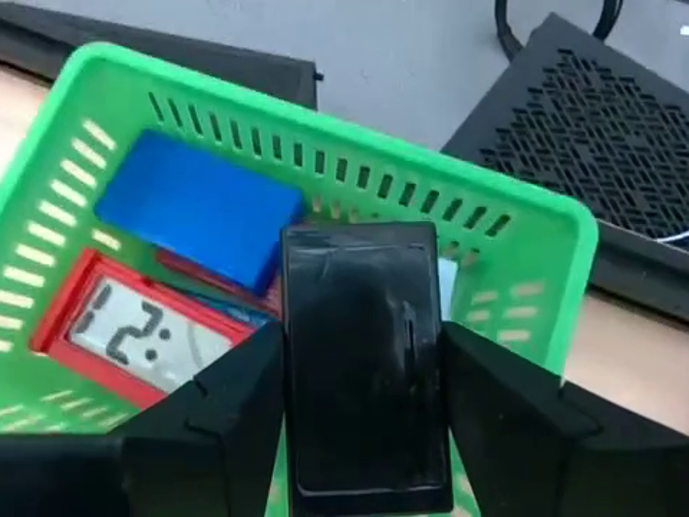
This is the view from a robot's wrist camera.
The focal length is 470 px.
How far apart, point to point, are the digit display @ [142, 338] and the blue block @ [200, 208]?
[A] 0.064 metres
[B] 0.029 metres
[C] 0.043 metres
[C] 0.043 metres
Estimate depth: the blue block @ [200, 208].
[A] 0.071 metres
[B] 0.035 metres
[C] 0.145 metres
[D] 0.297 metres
[C] 0.145 metres
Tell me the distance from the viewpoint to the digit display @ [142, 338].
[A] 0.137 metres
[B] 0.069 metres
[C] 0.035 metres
[A] 0.137 metres
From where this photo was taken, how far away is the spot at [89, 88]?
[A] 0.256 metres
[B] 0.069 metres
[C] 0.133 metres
[C] 0.133 metres
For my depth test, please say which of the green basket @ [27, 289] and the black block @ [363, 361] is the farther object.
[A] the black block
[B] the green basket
[B] the green basket
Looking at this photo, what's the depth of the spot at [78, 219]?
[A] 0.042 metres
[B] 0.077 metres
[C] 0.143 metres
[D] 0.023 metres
[C] 0.143 metres
